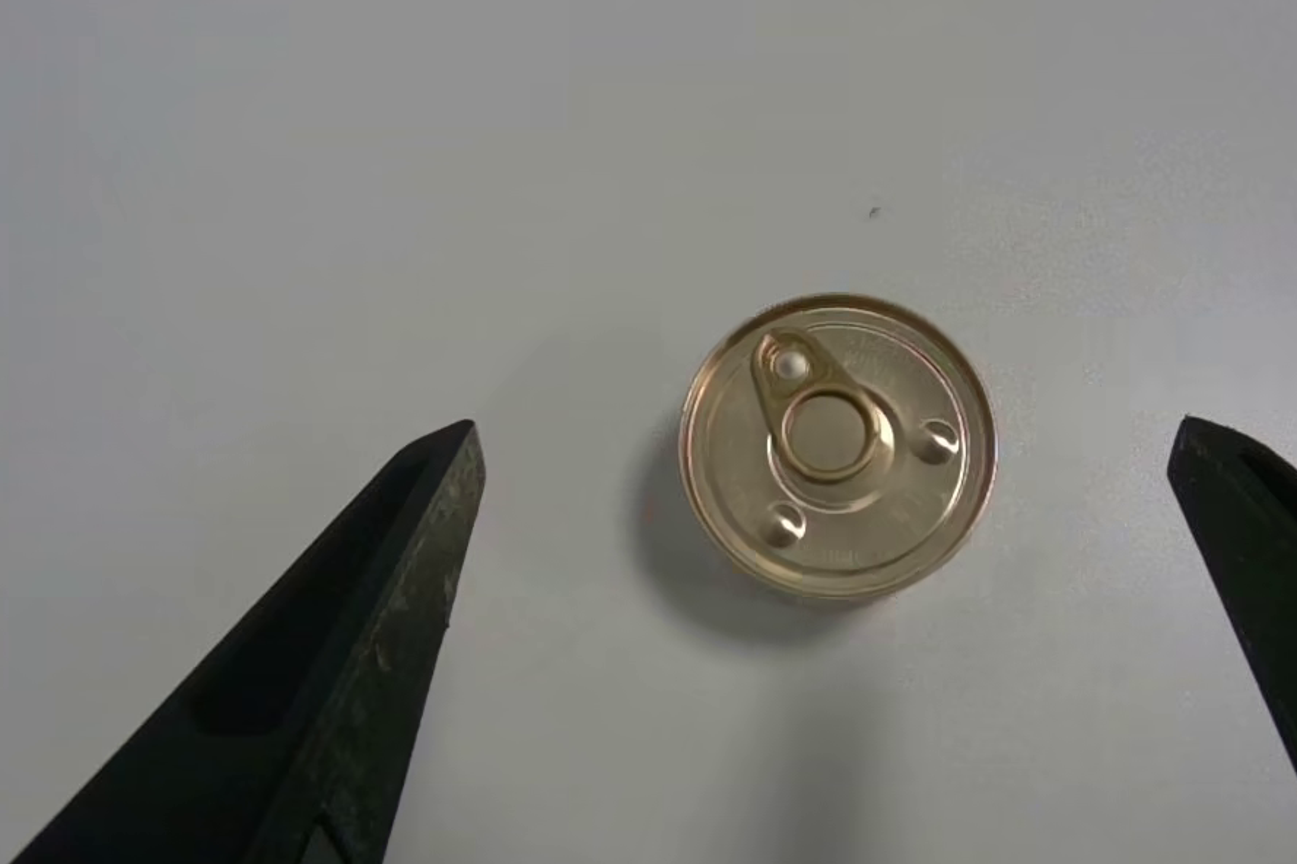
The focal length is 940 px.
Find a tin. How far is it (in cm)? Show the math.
Pixel: (836, 426)
Edges: (701, 523), (974, 371)
Apparent span = sqrt((974 - 701)^2 + (523 - 371)^2) = 312 px
True span: about 6.6 cm
Depth = focal length * true span / apparent span = 940 * 6.6 / 312 = 19.9 cm
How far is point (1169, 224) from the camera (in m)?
0.239
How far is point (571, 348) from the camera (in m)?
0.244
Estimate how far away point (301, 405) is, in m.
0.246
